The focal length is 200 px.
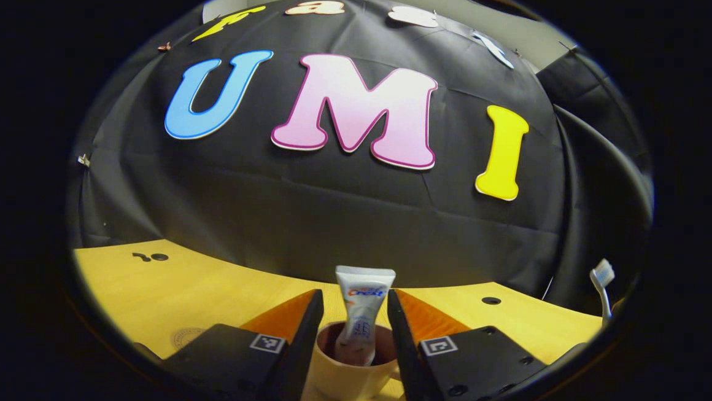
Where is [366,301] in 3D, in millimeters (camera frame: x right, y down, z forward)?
(8, 94, 141)

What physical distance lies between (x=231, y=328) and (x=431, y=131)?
49.4 centimetres

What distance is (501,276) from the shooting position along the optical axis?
47.2 cm

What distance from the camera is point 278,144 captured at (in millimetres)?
379

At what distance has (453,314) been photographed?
30.6 cm

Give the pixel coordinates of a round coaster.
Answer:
(185, 336)

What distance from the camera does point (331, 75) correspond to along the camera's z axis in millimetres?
374

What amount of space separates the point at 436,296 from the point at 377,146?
428 mm

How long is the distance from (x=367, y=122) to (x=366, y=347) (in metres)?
0.429

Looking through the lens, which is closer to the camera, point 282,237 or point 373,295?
point 373,295

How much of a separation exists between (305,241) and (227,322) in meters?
0.267

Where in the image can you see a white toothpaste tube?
(362, 311)

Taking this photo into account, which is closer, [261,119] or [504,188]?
[261,119]

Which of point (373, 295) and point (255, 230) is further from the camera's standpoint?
point (255, 230)

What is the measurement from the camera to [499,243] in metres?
0.455

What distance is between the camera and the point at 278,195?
40.7cm

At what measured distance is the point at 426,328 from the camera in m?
0.078

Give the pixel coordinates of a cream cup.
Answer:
(344, 373)

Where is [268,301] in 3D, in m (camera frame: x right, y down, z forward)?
(-0.170, 0.220, 0.305)

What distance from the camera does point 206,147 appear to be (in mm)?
361
